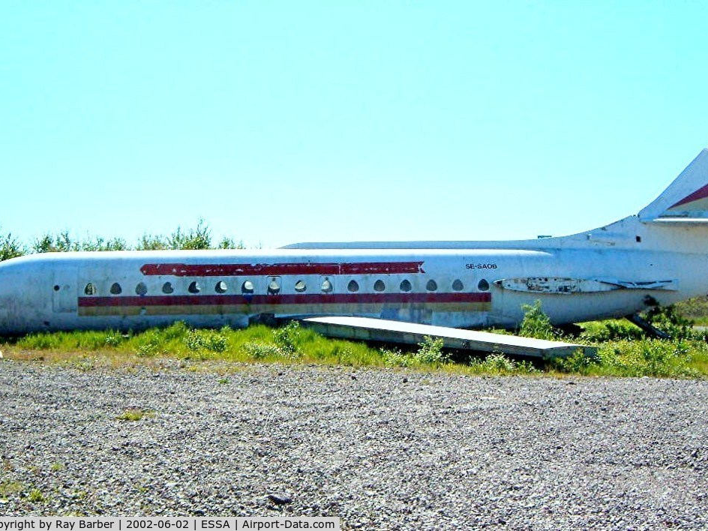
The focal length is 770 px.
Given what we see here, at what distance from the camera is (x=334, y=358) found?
1513 centimetres

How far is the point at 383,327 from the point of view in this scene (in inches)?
688

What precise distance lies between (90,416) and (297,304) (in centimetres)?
1180

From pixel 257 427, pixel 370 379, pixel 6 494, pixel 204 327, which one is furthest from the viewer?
pixel 204 327

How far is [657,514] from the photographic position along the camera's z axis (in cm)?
558

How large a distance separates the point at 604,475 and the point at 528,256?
1572 cm

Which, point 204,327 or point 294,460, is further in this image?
point 204,327

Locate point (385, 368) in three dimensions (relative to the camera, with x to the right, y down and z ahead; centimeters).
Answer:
(57, 187, 1397)

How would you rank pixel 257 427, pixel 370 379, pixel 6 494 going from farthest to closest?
pixel 370 379, pixel 257 427, pixel 6 494

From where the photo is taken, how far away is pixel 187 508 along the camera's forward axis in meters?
5.75

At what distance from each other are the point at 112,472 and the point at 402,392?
4.88 m

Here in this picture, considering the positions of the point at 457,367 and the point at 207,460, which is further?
the point at 457,367

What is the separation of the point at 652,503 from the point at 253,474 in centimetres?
319

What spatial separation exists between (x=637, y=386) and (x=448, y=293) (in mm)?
9636

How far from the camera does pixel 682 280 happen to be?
21713 mm

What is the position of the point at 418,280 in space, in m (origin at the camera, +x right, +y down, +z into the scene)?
(1.77, 0.40, 20.99)

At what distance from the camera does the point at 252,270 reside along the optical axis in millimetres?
20506

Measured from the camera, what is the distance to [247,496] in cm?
600

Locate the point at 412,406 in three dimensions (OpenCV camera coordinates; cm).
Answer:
(72, 173, 945)

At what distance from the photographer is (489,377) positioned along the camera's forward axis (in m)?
12.6

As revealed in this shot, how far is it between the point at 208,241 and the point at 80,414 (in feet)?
93.8

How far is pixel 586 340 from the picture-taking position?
19.9 meters

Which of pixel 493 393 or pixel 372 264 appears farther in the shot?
pixel 372 264
